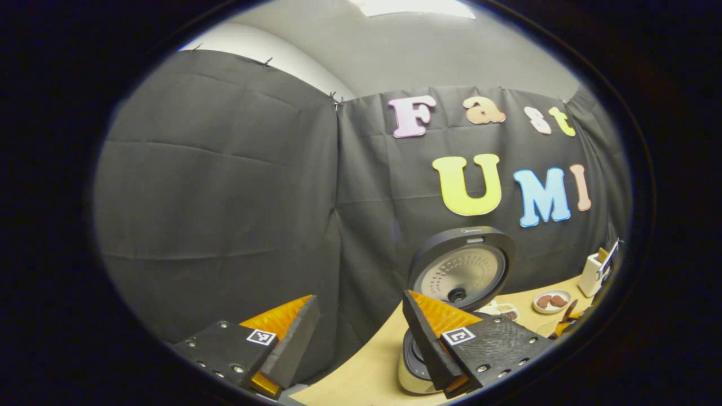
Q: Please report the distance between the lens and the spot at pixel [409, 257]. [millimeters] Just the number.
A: 807
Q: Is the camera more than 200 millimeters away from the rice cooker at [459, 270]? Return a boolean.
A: True
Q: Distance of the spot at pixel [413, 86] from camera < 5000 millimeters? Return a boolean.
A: True
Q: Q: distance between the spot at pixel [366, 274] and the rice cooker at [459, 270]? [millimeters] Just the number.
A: 658
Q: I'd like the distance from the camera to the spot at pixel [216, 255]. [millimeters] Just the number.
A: 435
